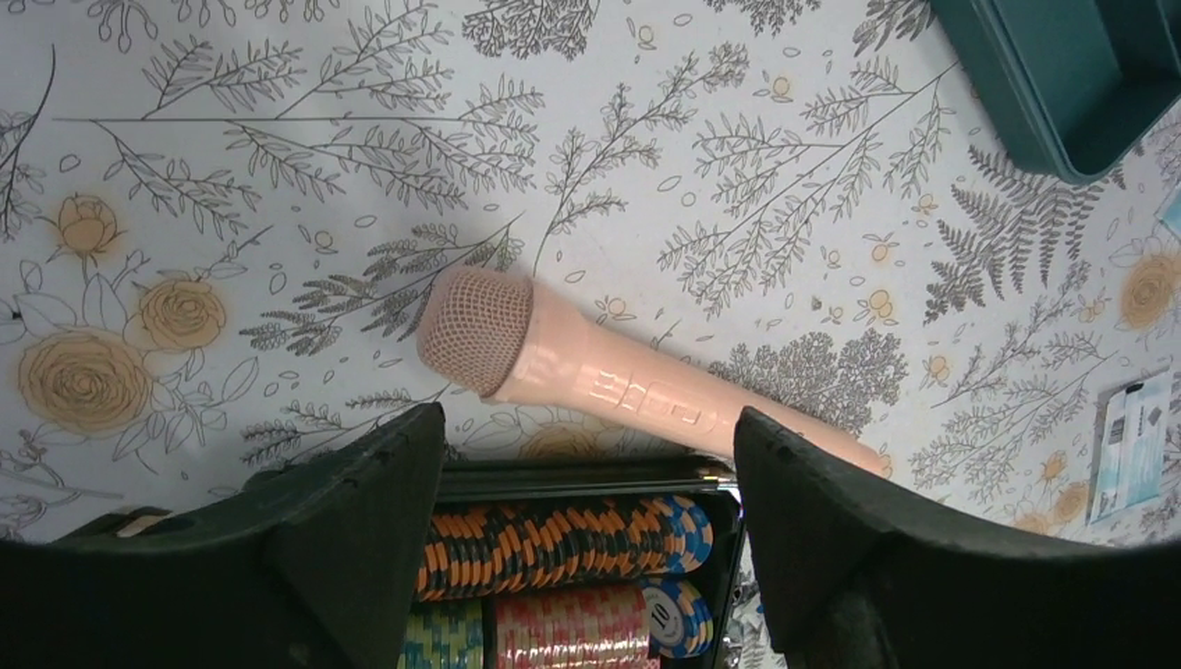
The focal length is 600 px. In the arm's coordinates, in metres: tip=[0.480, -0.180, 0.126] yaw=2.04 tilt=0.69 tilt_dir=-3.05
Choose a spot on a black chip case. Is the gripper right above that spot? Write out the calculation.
Black chip case: at (584, 481)
Spot straight below the gripper: (534, 354)
Error right in the image ≈ 0.023 m
Error up in the image ≈ -0.060 m
Image right, in the arm's axes = (cos(yaw), sin(yaw)) = (cos(2.04), sin(2.04)) = (-0.452, 0.892)
Image up, in the arm's axes = (-sin(yaw), cos(yaw)) = (-0.892, -0.452)
Move = error right * image right + error up * image up = 0.023 * (-0.452, 0.892) + (-0.060) * (-0.892, -0.452) = (0.043, 0.048) m
Target = tip + move = (0.480, -0.180) + (0.043, 0.048) = (0.523, -0.132) m
Distance to move = sqrt(0.043^2 + 0.048^2) = 0.064 m
Lined up (within 0.02 m)? 0.064 >= 0.02, so no
